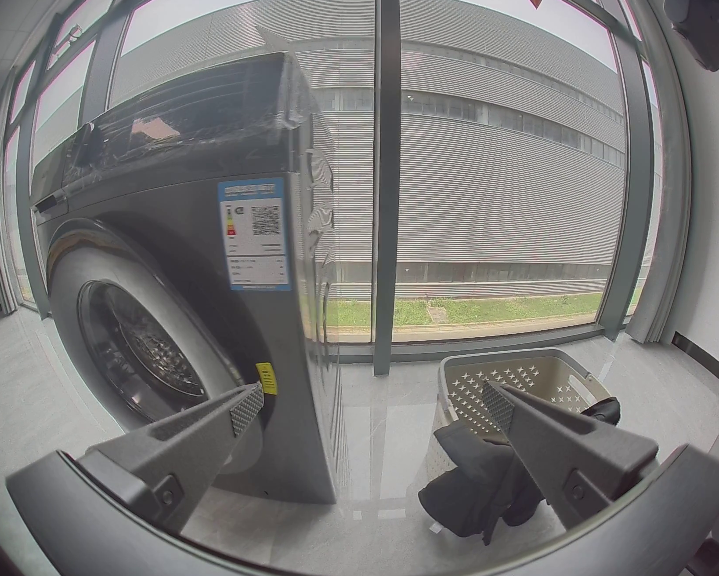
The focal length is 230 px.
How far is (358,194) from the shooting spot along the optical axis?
2.569 ft

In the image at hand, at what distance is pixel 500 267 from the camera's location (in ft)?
2.998

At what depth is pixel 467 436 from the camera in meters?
0.295

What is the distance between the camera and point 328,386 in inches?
16.19

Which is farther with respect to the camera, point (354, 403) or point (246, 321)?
point (354, 403)

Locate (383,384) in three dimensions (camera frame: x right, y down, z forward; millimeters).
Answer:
(92, 386, 875)

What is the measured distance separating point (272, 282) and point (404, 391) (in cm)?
78.3

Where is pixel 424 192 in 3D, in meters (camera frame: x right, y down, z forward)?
(0.245, -0.357, 0.795)

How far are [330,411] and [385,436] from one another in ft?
1.198

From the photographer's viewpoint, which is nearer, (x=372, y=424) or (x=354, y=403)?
(x=372, y=424)

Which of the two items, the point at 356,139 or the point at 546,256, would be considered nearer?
the point at 356,139

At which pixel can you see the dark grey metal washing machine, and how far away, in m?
[165,225], 0.193 m

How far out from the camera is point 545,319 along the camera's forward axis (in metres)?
1.030

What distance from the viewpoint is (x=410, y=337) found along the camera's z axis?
103.7 cm

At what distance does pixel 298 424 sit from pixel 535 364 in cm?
57.9

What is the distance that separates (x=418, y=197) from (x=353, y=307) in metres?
0.515

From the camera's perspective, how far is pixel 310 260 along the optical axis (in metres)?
0.265

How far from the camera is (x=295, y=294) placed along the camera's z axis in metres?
0.228
